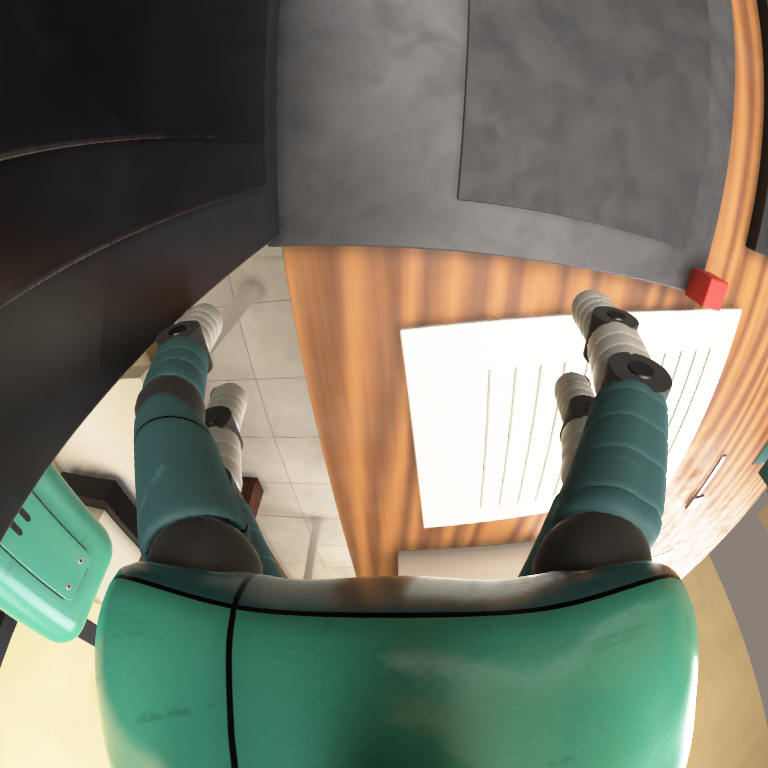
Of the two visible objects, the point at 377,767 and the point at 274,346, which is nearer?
the point at 377,767

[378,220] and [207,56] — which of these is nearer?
[207,56]

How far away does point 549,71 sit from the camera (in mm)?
166

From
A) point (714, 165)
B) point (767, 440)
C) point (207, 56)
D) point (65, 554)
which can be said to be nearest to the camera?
point (207, 56)

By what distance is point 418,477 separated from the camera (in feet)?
1.374

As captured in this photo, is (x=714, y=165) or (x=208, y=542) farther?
(x=714, y=165)

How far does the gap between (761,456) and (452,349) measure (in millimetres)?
719

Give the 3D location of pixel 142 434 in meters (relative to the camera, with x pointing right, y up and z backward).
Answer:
(-0.049, -0.010, -0.062)

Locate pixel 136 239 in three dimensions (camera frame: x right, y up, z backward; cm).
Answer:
(-7.9, 4.6, -9.1)

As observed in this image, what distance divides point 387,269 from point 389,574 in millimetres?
533

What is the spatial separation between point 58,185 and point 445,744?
11.4 centimetres

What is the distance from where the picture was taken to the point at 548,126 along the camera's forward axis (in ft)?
0.627

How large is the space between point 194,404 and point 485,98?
25.1 centimetres

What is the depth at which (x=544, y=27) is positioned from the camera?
0.475ft

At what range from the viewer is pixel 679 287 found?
0.254m

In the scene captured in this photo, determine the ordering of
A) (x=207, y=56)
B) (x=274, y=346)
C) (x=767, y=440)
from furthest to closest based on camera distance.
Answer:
(x=274, y=346) > (x=767, y=440) > (x=207, y=56)

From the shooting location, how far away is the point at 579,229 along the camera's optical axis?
0.776 ft

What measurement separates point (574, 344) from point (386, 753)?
34.9 cm

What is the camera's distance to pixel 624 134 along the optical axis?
7.26 inches

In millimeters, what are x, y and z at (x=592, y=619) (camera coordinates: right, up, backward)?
(21, -24, -27)

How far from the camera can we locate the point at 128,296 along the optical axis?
0.092 m

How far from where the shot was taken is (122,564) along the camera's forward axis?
2.048 feet

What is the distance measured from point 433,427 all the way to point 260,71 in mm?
340
